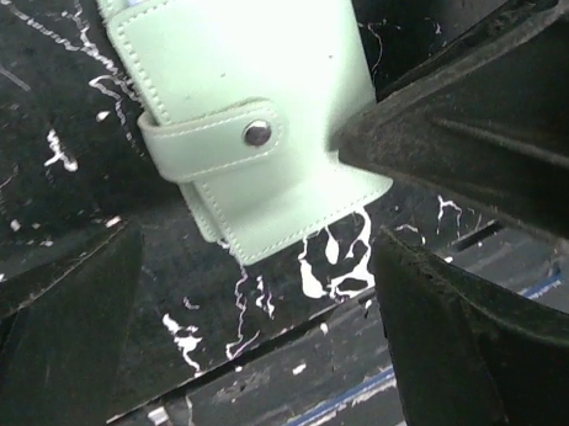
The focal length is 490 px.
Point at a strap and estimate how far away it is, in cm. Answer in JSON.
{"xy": [189, 150], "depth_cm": 15.5}
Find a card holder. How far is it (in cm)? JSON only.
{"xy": [235, 37], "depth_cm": 14.7}
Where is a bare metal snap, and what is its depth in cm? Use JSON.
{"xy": [258, 133], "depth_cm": 15.9}
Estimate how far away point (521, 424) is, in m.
0.07
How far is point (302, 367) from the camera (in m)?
0.26
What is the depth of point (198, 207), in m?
0.18
